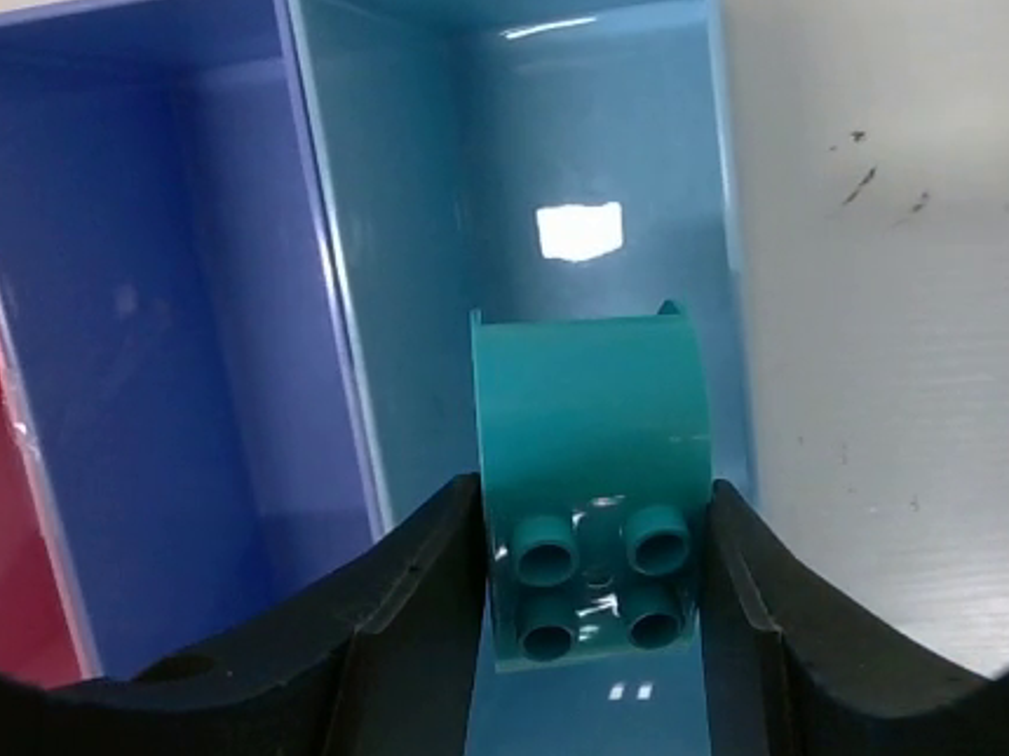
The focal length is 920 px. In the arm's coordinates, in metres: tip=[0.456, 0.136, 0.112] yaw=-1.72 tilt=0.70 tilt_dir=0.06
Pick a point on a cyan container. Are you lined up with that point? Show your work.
Cyan container: at (515, 109)
Where the gripper would land if it went straight down: (592, 501)
Error right in the picture ≈ -0.038 m
Error up in the picture ≈ 0.071 m
Picture right, in the arm's axes = (cos(yaw), sin(yaw)) = (cos(-1.72), sin(-1.72)) = (-0.149, -0.989)
Picture up, in the arm's axes = (-sin(yaw), cos(yaw)) = (0.989, -0.149)
Move = error right * picture right + error up * picture up = -0.038 * (-0.149, -0.989) + 0.071 * (0.989, -0.149) = (0.076, 0.027) m
New position = tip + move = (0.456, 0.136) + (0.076, 0.027) = (0.532, 0.163) m
Length of the move = sqrt(0.076^2 + 0.027^2) = 0.081 m
Lined up (within 0.02 m)? 0.081 >= 0.02, so no
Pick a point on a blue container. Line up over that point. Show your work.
Blue container: at (139, 297)
Where the gripper would land if it went straight down: (592, 501)
Error right in the picture ≈ -0.123 m
Error up in the picture ≈ 0.026 m
Picture right, in the arm's axes = (cos(yaw), sin(yaw)) = (cos(-1.72), sin(-1.72)) = (-0.149, -0.989)
Picture up, in the arm's axes = (-sin(yaw), cos(yaw)) = (0.989, -0.149)
Move = error right * picture right + error up * picture up = -0.123 * (-0.149, -0.989) + 0.026 * (0.989, -0.149) = (0.044, 0.118) m
New position = tip + move = (0.456, 0.136) + (0.044, 0.118) = (0.500, 0.254) m
Length of the move = sqrt(0.044^2 + 0.118^2) = 0.126 m
Lined up already (within 0.02 m)? 0.126 >= 0.02, so no
